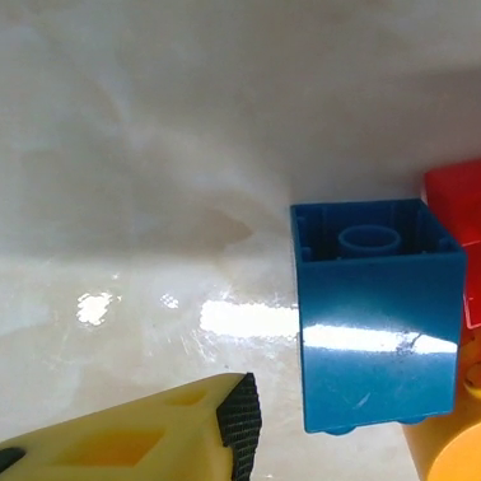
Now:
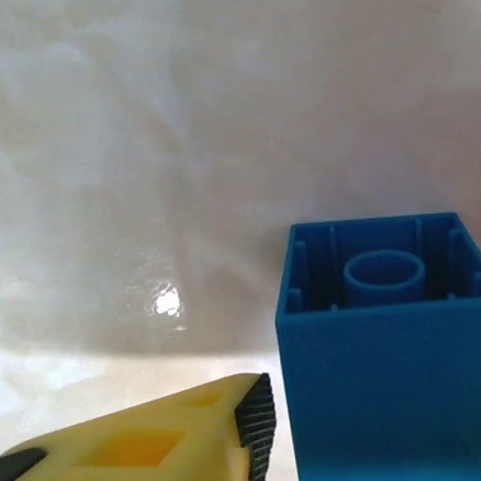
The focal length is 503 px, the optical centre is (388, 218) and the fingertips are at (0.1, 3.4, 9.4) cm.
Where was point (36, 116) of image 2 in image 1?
out of view
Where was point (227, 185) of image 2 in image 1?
[166, 156]
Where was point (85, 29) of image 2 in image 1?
[42, 14]
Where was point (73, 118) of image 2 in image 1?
[28, 91]
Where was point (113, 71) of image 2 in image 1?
[66, 52]
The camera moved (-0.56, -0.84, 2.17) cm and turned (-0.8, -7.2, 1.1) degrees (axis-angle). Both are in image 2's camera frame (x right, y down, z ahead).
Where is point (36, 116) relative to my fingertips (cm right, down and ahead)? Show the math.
Match in image 1: out of view, so can't triangulate
Depth ≈ 8.2 cm
Right of the camera = (x - centre x) · depth / focal length = (36 - 388) · 8.2 / 503 = -5.7 cm
Down from the camera = (y - centre y) · depth / focal length = (116 - 218) · 8.2 / 503 = -1.7 cm
From the fingertips = (right, down, depth) - fingertips = (-5.7, -1.7, 8.2) - (0.1, 3.4, 9.4) = (-5.8, -5.1, -1.2) cm
Would closing now pinch that exact spot? no
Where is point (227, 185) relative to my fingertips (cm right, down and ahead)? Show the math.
Match in image 1: (166, 156)
Lens distortion: small
Without the rotation = (166, 156) rotated by (0.8, 7.2, -1.1) degrees = (236, 155)
Parallax in y = 155 - 185 = -30 px
Pixels from centre = 155 - 218 = -63 px
Depth = (focal length · move down - pixels from centre · move ahead) / parallax = (503 · (-0.84) - (-63) · 2.17) / (-30) = (-422.52 - (-136.71)) / (-30) = -285.81 / (-30) = 9.5 cm
Right of the camera = (x - centre x) · depth / focal length = (227 - 388) · 9.5 / 503 = -3.0 cm
Down from the camera = (y - centre y) · depth / focal length = (185 - 218) · 9.5 / 503 = -0.6 cm
From the fingertips = (right, down, depth) - fingertips = (-3.0, -0.6, 9.5) - (0.1, 3.4, 9.4) = (-3.1, -4.0, 0.1) cm
Would closing now pinch that exact spot? no
